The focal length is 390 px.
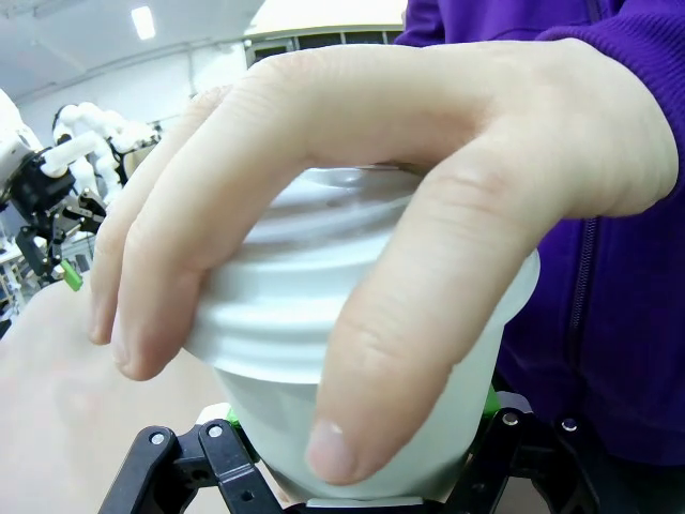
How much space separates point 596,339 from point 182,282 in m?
0.219

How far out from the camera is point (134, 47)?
4349mm

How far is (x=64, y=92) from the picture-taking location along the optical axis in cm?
454.2

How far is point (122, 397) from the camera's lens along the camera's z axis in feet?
1.103

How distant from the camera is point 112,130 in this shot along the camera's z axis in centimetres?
198.1

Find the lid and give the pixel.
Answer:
(290, 290)

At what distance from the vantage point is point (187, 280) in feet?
0.245

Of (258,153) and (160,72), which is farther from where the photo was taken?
(160,72)

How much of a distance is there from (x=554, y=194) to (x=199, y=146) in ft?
0.220

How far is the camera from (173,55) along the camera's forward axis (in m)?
5.050

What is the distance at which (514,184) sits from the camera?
58mm

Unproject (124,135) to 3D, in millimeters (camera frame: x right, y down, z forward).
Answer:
(-1259, -754, 1923)

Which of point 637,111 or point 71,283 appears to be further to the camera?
point 71,283

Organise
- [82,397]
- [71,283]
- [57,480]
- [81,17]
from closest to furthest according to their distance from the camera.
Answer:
[57,480] < [82,397] < [71,283] < [81,17]

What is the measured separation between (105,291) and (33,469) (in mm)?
321

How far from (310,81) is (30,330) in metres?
0.721

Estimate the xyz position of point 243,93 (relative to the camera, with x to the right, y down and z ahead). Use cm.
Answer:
(-2.0, -3.4, 7.0)

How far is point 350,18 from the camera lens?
5453mm
